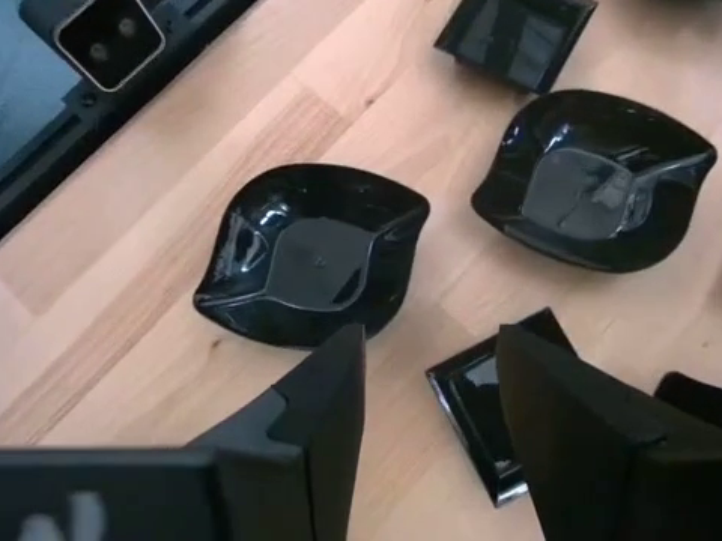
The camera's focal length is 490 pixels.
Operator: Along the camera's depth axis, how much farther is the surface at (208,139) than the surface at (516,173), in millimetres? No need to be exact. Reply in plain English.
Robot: Looks like 36 mm.
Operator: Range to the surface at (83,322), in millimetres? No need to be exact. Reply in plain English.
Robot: Roughly 246 mm from the viewpoint.
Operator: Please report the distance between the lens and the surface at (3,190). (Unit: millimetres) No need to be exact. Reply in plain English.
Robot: 261 mm.
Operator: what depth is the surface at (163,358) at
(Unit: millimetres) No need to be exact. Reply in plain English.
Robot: About 239 mm.
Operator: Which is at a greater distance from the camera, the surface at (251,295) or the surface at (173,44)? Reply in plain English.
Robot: The more distant is the surface at (173,44).
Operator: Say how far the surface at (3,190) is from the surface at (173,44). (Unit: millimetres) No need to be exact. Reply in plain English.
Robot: The distance is about 117 mm.
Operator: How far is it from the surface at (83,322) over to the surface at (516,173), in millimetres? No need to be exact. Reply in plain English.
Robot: I'd say 222 mm.
